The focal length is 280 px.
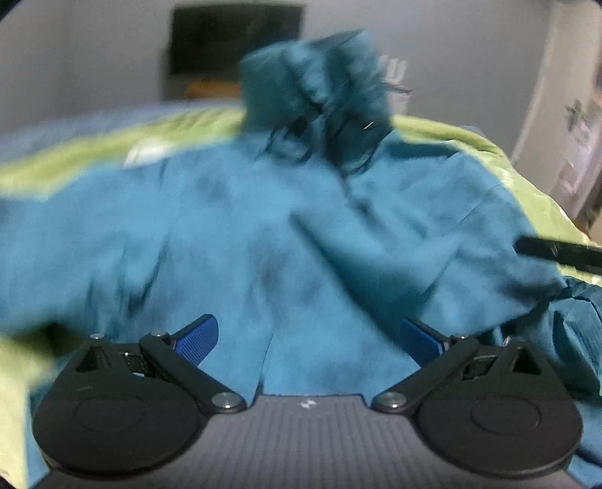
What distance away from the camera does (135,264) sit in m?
0.216

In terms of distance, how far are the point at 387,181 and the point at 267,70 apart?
0.895 feet

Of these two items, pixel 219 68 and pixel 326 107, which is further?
pixel 219 68

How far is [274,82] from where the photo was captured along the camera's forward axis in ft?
1.292

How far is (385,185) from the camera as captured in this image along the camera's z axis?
42.3 centimetres

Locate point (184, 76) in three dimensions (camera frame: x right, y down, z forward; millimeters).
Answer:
(-735, -1069, 1326)

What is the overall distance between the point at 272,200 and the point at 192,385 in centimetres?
29.8

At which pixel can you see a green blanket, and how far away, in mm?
[452, 132], 617 mm

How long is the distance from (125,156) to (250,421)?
504 millimetres

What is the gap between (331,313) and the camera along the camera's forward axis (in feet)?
0.792

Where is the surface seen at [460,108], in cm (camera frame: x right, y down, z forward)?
(123.0, -115.2, 175.7)

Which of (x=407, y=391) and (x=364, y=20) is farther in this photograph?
(x=364, y=20)

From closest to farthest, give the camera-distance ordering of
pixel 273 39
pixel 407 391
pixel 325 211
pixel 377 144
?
pixel 407 391
pixel 325 211
pixel 377 144
pixel 273 39

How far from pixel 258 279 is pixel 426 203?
279 mm

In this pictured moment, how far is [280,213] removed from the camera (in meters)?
0.328

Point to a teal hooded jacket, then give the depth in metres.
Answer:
[233,241], 0.268 metres

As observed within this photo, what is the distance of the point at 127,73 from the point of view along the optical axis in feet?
4.227

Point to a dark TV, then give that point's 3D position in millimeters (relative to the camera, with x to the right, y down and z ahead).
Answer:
[233, 38], at (-419, -1253, 1231)

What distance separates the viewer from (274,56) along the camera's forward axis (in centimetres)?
37.7

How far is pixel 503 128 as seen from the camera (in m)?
1.869
